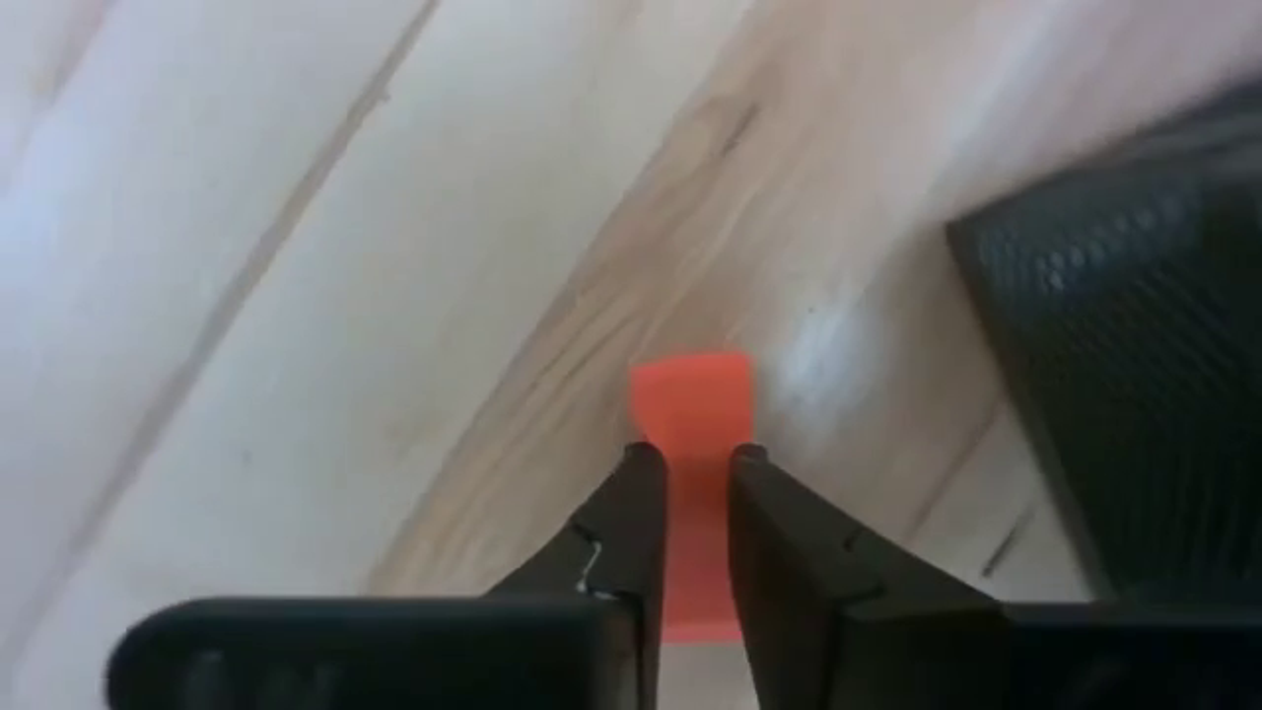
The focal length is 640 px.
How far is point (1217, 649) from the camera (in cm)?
3.5
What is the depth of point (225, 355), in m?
0.093
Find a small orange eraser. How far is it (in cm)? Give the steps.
Pixel: (695, 387)
Edges: (692, 355), (692, 641)
Size in the image = 641 - 355 = 286 px
Physical size ~ 4.3 cm
Depth = focal length * physical size / size in the image = 640 * 4.3 / 286 = 9.6 cm
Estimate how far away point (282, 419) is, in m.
0.094
